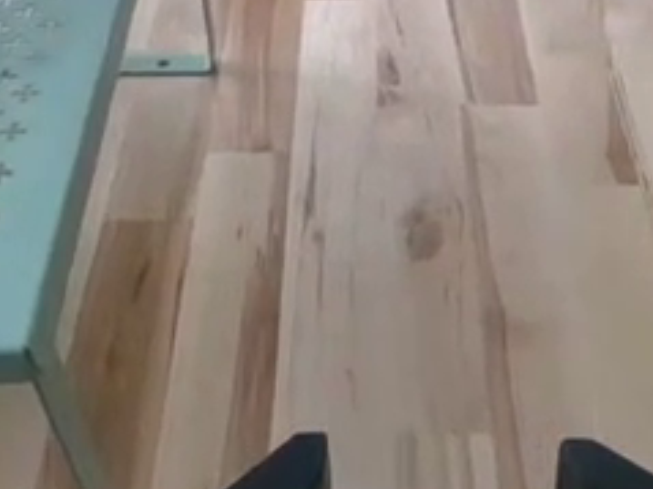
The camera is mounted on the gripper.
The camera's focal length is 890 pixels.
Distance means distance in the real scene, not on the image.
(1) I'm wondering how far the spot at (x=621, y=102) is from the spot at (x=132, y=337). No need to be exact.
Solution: 0.29 m
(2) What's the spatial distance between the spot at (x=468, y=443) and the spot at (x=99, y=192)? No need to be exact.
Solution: 0.22 m
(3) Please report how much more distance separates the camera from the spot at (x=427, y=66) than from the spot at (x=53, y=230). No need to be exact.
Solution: 0.30 m
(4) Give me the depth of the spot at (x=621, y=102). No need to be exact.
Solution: 0.49 m
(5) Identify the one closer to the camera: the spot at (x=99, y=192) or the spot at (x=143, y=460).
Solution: The spot at (x=143, y=460)
